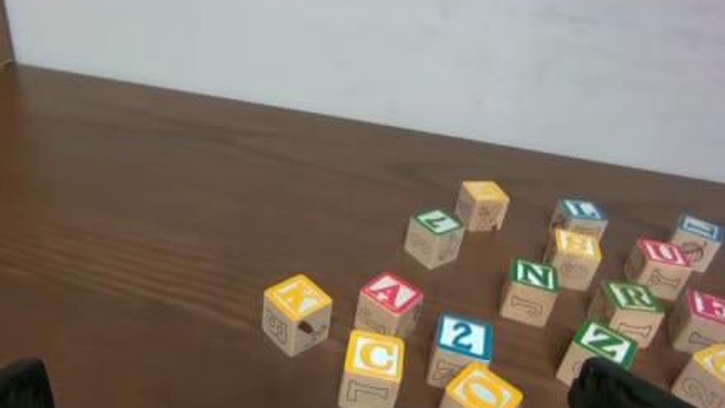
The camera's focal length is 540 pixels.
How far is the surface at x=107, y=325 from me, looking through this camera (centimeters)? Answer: 31.3 centimeters
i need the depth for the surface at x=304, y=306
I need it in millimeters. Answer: 308 millimeters
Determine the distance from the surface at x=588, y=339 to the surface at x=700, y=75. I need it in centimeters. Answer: 37.0 centimeters
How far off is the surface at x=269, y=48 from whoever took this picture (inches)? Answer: 23.8 inches
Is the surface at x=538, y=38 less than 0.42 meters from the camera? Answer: No
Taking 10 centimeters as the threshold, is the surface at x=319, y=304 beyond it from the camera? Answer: Yes
